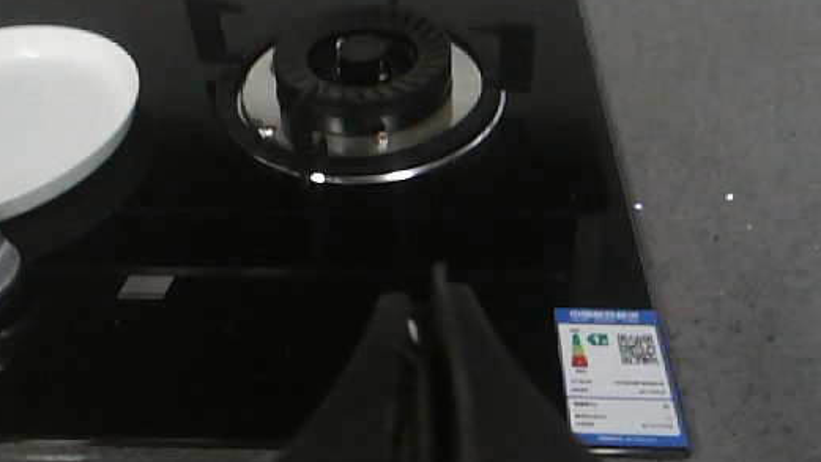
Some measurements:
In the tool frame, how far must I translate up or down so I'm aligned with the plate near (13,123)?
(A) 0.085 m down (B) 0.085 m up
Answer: A
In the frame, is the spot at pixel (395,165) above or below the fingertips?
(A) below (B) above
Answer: B
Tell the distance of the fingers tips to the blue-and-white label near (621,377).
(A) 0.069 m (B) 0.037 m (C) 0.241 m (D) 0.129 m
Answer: C
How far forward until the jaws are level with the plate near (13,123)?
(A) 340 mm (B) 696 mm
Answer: A
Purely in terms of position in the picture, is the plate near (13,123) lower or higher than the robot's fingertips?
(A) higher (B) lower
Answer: A
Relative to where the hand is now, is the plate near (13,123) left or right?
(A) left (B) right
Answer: A
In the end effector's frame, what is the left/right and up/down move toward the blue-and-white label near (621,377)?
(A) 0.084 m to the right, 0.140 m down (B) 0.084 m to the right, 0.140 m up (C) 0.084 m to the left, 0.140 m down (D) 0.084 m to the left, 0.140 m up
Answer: A
